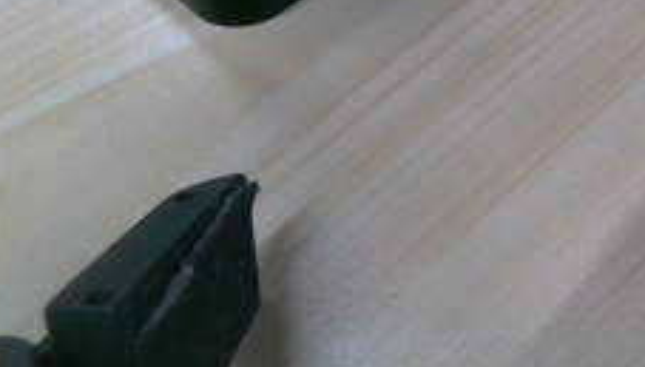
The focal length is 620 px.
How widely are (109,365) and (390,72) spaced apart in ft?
0.261

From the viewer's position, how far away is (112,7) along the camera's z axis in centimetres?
14.2

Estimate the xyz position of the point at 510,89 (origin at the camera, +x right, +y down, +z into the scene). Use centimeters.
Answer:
(3.7, -1.9, 11.9)

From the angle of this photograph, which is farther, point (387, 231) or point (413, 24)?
point (413, 24)

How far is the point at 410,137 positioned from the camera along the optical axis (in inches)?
4.60

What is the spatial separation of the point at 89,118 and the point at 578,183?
95 mm

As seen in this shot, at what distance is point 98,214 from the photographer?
0.119 metres

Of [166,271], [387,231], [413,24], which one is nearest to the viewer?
[166,271]

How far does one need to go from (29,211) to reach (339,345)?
0.062m

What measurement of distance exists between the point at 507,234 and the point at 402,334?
25mm

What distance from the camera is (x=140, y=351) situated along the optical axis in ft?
0.215

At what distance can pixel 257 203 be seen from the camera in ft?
0.379

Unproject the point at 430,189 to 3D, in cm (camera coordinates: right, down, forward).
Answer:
(2.0, 0.1, 11.1)

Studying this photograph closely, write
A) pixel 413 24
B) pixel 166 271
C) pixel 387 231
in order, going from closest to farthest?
pixel 166 271 → pixel 387 231 → pixel 413 24

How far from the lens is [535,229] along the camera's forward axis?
0.344 feet

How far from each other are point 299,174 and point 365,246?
0.062 feet

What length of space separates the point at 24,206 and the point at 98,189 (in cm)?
1.3

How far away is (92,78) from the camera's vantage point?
0.439 feet

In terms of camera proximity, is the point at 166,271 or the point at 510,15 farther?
the point at 510,15

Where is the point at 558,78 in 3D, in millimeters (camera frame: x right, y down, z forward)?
(47, -21, 118)

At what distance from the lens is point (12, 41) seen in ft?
0.464

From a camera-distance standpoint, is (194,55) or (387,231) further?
(194,55)

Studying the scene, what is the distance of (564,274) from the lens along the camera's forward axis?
0.329ft
